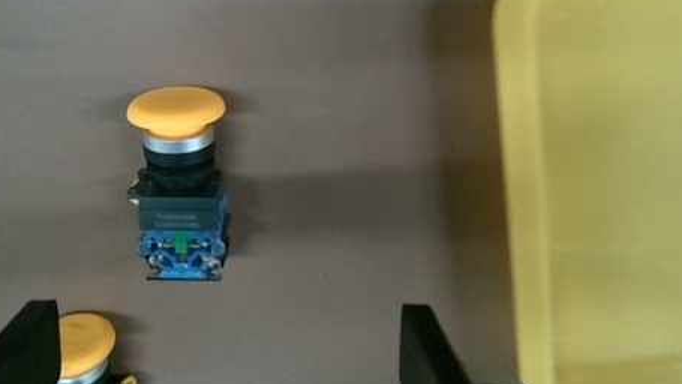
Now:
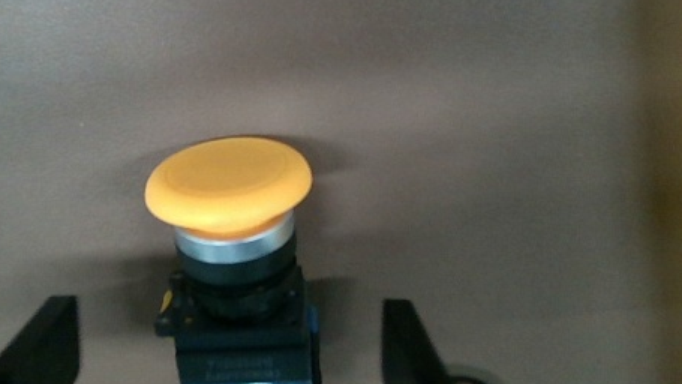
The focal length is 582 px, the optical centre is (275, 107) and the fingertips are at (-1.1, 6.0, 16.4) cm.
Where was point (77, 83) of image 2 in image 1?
[90, 46]
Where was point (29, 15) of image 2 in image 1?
[63, 2]
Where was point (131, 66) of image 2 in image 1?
[124, 39]
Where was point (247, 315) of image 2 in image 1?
[182, 188]
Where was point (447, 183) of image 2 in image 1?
[313, 126]
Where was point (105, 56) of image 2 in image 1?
[109, 31]
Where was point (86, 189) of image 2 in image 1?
[90, 114]
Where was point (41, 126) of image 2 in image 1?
[65, 71]
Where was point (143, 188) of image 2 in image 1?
[125, 110]
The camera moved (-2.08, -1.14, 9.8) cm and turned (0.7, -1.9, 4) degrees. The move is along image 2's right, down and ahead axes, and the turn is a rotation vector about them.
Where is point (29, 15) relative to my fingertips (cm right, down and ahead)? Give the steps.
In image 1: (63, 2)
Lens distortion: small
With the camera's turn undone = (63, 2) rotated by (-0.7, 1.9, -4) degrees = (79, 25)
Shift in x = 79 - 29 = 50 px
Pixels from centre = 79 - 275 = -196 px
Depth = (focal length × move right - pixels from centre × move ahead) / shift = (582 × (-2.08) - (-196) × 9.8) / 50 = (-1210.56 - (-1920.8)) / 50 = 710.24 / 50 = 14.2 cm
Right of the camera = (x - centre x) × depth / focal length = (29 - 275) × 14.2 / 582 = -6.0 cm
Down from the camera = (y - centre y) × depth / focal length = (15 - 107) × 14.2 / 582 = -2.2 cm
Offset = (right, down, depth) - fingertips = (-6.0, -2.2, 14.2) - (-1.1, 6.0, 16.4) = (-4.9, -8.2, -2.2) cm
Between the fingers? no
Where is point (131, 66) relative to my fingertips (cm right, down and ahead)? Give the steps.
In image 1: (124, 39)
Lens distortion: small, but the point shifts too little to triangulate reliably
Depth ≈ 14.9 cm
Right of the camera = (x - centre x) × depth / focal length = (131 - 275) × 14.9 / 582 = -3.7 cm
Down from the camera = (y - centre y) × depth / focal length = (66 - 107) × 14.9 / 582 = -1.0 cm
Offset = (right, down, depth) - fingertips = (-3.7, -1.0, 14.9) - (-1.1, 6.0, 16.4) = (-2.6, -7.0, -1.5) cm
Between the fingers? no
